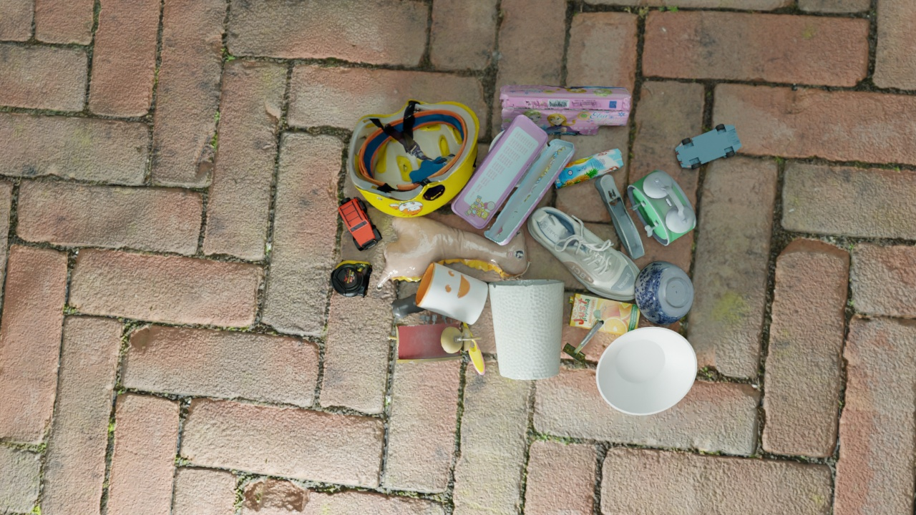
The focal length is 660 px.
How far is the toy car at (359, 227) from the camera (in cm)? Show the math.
Edge pixels: (345, 197), (371, 246)
True span ≈ 10.3 cm
Span in pixels = √((371 − 345)² + (246 − 197)²) = 55 px
Distance from the camera = focal length × true span ÷ span in pixels = 660 × 10.3 ÷ 55 = 123.6 cm
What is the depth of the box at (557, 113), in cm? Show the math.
Edge pixels: (501, 108), (630, 111)
True span ≈ 23.2 cm
Span in pixels = √((630 − 501)² + (111 − 108)²) = 129 px
Distance from the camera = focal length × true span ÷ span in pixels = 660 × 23.2 ÷ 129 = 118.7 cm
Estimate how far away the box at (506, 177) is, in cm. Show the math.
Edge pixels: (545, 132), (476, 228)
True span ≈ 20.7 cm
Span in pixels = √((545 − 476)² + (228 − 132)²) = 118 px
Distance from the camera = focal length × true span ÷ span in pixels = 660 × 20.7 ÷ 118 = 115.8 cm
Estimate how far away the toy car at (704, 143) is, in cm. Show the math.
Edge pixels: (677, 158), (738, 136)
True span ≈ 11.7 cm
Span in pixels = √((738 − 677)² + (158 − 136)²) = 65 px
Distance from the camera = focal length × true span ÷ span in pixels = 660 × 11.7 ÷ 65 = 118.8 cm
